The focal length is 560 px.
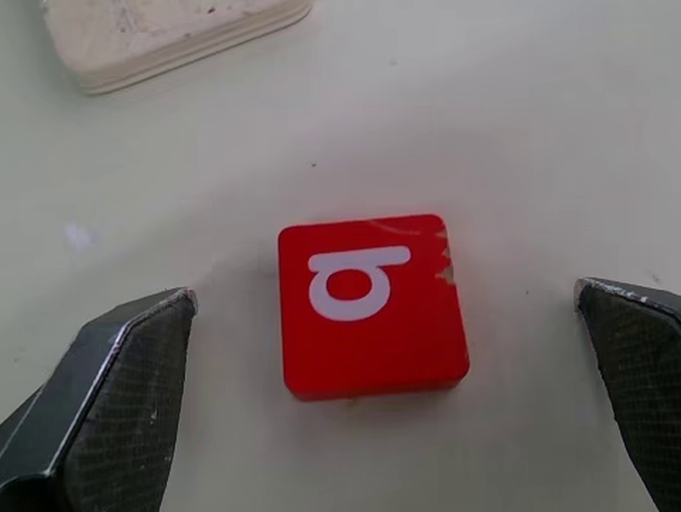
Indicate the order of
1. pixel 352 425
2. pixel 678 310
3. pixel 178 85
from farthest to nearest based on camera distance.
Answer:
pixel 178 85, pixel 352 425, pixel 678 310

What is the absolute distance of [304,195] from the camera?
119 millimetres

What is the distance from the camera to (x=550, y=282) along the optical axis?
0.108 metres

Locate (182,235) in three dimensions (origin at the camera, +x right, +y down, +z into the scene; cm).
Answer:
(-3.3, -0.4, 11.7)

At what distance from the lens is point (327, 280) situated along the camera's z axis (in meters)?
0.100

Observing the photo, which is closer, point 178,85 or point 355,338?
point 355,338

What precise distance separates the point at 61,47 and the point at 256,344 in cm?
8.8

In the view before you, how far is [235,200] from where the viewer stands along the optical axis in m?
0.120

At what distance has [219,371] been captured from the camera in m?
0.104

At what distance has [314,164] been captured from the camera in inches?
4.81

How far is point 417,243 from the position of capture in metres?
0.102

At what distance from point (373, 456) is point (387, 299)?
0.091 feet

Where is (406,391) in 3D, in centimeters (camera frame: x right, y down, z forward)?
(1.1, 2.4, 9.7)

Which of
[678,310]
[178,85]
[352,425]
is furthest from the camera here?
[178,85]

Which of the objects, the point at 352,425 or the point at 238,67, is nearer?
the point at 352,425

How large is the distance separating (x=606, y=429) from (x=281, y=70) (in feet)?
0.336

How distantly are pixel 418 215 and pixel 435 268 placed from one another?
11 millimetres

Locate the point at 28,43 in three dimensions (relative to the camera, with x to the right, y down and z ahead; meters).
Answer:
(-0.080, -0.055, 0.143)

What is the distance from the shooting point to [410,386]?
0.095 metres

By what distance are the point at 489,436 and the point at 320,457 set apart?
0.030 meters

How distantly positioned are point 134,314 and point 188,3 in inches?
3.74

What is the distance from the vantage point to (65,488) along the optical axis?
0.056 meters

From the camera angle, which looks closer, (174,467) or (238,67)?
(174,467)
